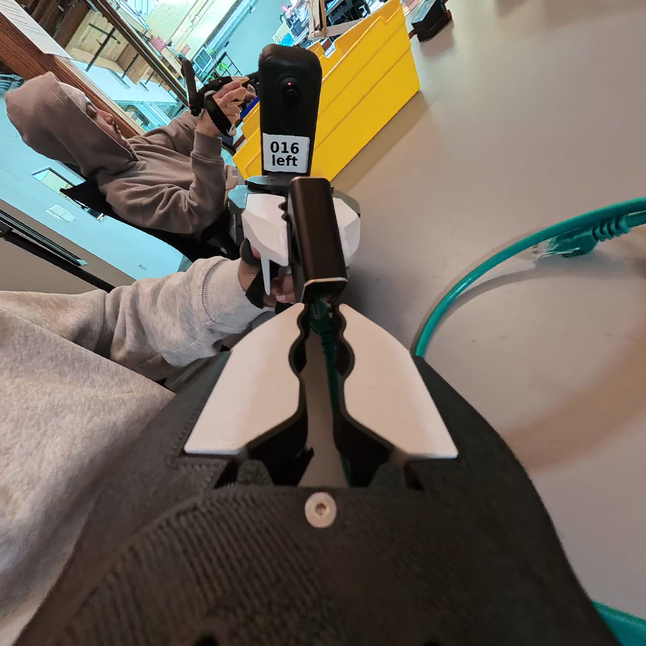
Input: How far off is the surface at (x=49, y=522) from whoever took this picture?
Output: 196 millimetres
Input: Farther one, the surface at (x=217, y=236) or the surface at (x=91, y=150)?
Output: the surface at (x=217, y=236)
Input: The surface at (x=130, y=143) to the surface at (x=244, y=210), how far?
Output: 1113 millimetres
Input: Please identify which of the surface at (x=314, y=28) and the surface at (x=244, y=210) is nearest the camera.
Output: the surface at (x=244, y=210)
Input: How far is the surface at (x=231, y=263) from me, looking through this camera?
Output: 303 millimetres
